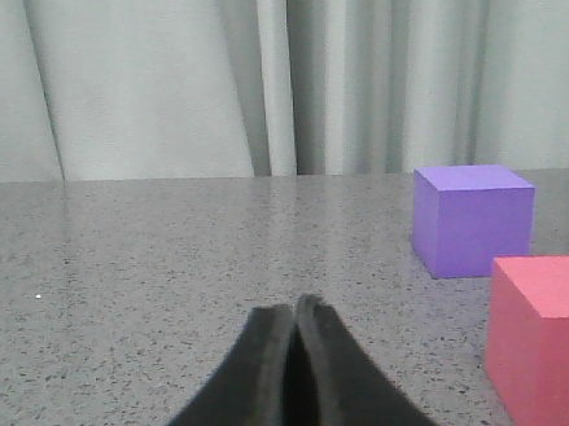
Seen from the camera, pixel column 373, row 14 lies at a depth of 25.0 in.
As far as I can tell, pixel column 248, row 127 is 26.3 in from the camera.
In camera coordinates, pixel column 432, row 117 has a depth of 25.8 in.
Pixel column 248, row 127 lies at a distance from pixel column 520, row 381 of about 18.1 in.
Pixel column 87, row 189 and pixel column 432, row 117 are 14.1 in apart.
The Euclidean distance from pixel column 11, row 206 to pixel column 226, row 106 measures 8.8 in.
The estimated depth of pixel column 11, row 206 from the camera is 23.1 in.
